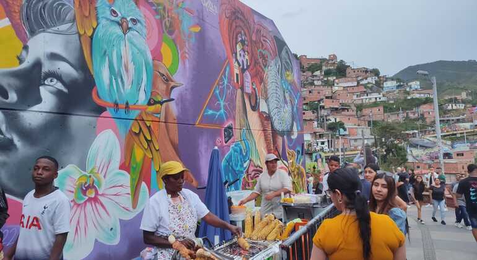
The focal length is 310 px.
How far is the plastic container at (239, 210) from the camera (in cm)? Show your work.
Edge pixels: (231, 209), (245, 209)
True span ~ 23.2 cm
Span in pixels = 245 - 231 = 14 px
Depth = focal length * true span / span in pixels = 310 * 23.2 / 14 = 513.7 cm
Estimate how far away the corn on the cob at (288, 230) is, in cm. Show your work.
Edge pixels: (291, 221), (284, 240)
True span ~ 28.2 cm
Span in pixels = sqrt((291 - 284)**2 + (240 - 221)**2) = 20 px
Depth = focal length * true span / span in pixels = 310 * 28.2 / 20 = 437.1 cm
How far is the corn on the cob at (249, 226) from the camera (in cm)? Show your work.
Edge pixels: (249, 211), (248, 238)
True span ~ 39.3 cm
Span in pixels = sqrt((249 - 248)**2 + (238 - 211)**2) = 27 px
Depth = focal length * true span / span in pixels = 310 * 39.3 / 27 = 451.2 cm
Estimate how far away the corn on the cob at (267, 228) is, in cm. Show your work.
Edge pixels: (277, 218), (257, 239)
True span ~ 39.0 cm
Span in pixels = sqrt((277 - 257)**2 + (239 - 218)**2) = 29 px
Depth = focal length * true span / span in pixels = 310 * 39.0 / 29 = 416.9 cm
